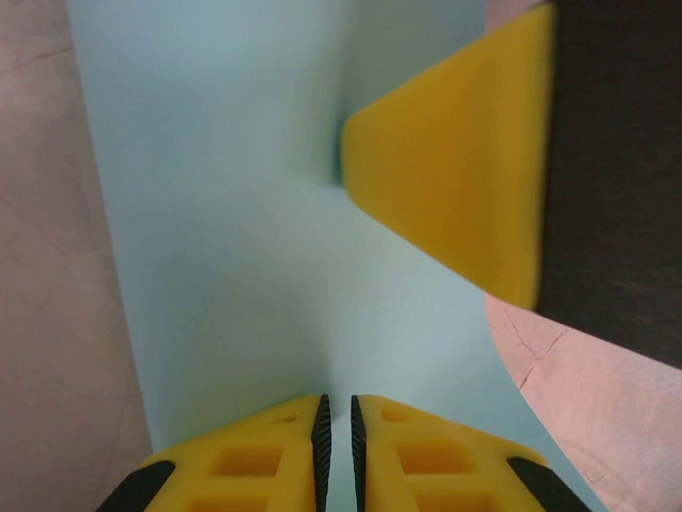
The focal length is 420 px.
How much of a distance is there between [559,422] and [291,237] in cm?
15.3

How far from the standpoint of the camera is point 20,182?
2.25 inches

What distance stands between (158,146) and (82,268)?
2.2 centimetres

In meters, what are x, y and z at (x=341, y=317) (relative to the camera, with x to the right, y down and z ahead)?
(0.001, 0.013, 0.093)

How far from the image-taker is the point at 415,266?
0.345 ft

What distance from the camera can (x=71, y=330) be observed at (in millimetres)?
63

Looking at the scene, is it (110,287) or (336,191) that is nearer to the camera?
(110,287)

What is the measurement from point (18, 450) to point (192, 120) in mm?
56

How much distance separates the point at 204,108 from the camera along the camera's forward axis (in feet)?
0.23

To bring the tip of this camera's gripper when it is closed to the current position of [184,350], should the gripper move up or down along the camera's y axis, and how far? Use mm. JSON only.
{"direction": "up", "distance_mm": 19}

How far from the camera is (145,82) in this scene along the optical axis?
6.3 cm

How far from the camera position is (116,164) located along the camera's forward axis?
63 millimetres

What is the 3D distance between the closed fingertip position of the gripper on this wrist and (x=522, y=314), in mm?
82

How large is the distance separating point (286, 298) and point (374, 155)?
34 mm

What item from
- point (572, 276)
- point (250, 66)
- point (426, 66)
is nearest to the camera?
point (572, 276)

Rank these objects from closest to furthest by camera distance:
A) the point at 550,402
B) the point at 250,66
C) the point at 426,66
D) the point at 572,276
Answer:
the point at 572,276, the point at 250,66, the point at 426,66, the point at 550,402

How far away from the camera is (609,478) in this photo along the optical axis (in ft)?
0.71

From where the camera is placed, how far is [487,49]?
0.05 metres

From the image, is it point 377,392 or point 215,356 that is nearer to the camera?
point 215,356

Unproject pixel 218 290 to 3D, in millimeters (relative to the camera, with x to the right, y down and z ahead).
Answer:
(-21, 6, 76)

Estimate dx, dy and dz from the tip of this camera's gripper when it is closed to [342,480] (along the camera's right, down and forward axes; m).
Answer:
(0.001, 0.019, 0.009)

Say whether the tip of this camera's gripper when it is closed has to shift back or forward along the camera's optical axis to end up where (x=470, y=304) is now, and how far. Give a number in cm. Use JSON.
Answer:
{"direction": "forward", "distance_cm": 2.9}

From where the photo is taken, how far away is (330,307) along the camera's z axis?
9.1 cm

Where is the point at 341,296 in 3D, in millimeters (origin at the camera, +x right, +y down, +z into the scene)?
(1, 8, 92)

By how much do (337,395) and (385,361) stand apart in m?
0.01

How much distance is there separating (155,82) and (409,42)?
5.9 centimetres

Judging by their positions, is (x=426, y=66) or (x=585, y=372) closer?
(x=426, y=66)
